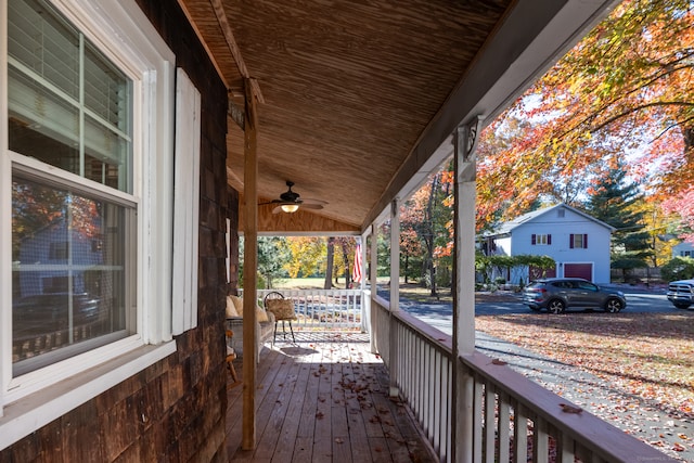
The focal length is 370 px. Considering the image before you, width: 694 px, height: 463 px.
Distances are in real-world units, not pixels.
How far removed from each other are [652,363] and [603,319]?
3.78m

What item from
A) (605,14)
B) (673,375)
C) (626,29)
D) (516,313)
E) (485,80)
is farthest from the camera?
(516,313)

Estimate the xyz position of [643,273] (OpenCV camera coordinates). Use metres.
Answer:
(9.42, 1.34, 11.77)

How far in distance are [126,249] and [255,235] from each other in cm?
140

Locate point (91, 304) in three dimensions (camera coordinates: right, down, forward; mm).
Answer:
(-758, 216, 1100)

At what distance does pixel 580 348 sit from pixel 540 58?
302 inches

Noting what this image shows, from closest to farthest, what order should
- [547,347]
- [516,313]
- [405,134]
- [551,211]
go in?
[405,134]
[547,347]
[516,313]
[551,211]

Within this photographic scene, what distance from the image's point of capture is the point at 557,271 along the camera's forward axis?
14570mm

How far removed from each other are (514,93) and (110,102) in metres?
1.40

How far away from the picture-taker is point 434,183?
15766mm

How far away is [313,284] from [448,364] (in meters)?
21.6

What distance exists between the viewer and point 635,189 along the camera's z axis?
6684 mm

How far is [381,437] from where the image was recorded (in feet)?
9.66

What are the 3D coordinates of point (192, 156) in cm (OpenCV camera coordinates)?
(-69, -33, 166)

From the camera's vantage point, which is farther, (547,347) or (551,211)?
(551,211)

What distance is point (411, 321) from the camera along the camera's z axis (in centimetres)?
326

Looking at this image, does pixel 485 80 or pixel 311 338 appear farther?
pixel 311 338

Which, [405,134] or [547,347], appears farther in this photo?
[547,347]

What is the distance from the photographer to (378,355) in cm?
561

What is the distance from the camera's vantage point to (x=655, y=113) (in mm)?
4559

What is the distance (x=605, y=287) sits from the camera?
1159cm

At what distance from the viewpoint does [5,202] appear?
2.48ft

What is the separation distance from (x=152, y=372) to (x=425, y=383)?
205cm
